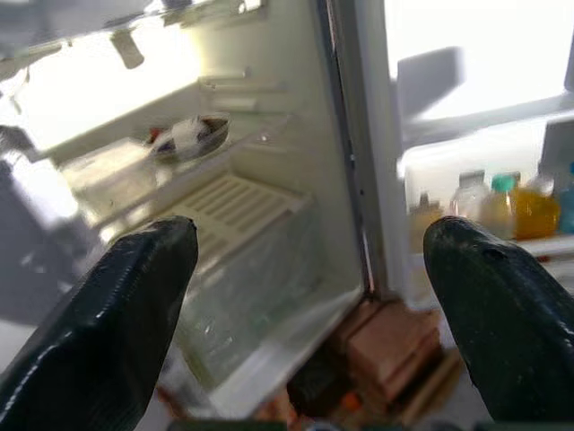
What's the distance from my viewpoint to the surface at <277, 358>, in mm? approximately 704 mm
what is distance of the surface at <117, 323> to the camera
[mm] approximately 61 mm
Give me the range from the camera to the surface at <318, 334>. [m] approximately 0.746 m
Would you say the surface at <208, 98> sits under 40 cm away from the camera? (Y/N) N
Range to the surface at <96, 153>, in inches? approximately 23.5 in
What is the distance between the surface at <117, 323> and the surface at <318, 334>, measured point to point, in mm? approximately 726 mm
